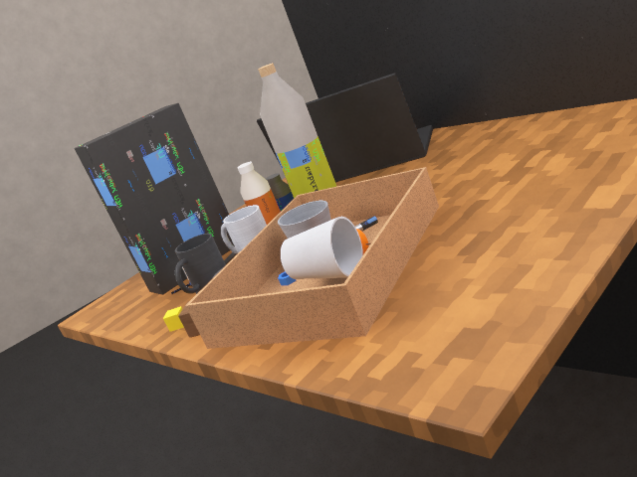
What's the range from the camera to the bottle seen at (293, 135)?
1175 mm.
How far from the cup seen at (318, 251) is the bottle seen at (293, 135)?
365 mm.
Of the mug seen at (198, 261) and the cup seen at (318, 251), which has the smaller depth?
The cup.
